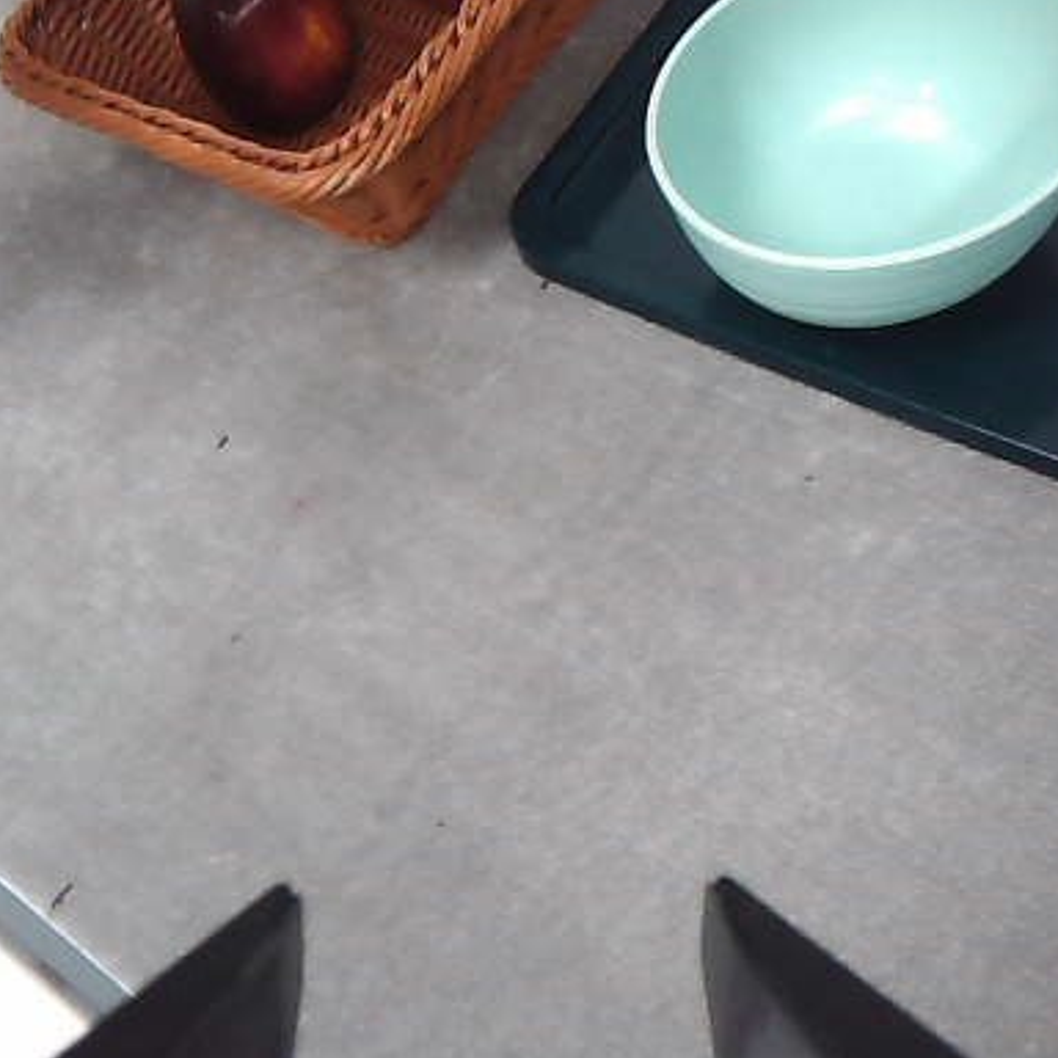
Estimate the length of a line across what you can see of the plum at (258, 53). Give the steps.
True size ~ 6.2 cm
Endpoints: (185, 53), (356, 53)
Apparent size = 356 - 185 = 171 px
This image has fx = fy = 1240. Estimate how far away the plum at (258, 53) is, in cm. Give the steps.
Distance from the camera = focal length * true size / apparent size = 1240 * 6.2 / 171 = 45.0 cm
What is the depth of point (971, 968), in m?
0.29
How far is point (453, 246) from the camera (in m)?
0.44
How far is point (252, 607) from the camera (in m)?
0.39
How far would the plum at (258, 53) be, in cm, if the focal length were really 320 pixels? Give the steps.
Distance from the camera = focal length * true size / apparent size = 320 * 6.2 / 171 = 11.6 cm
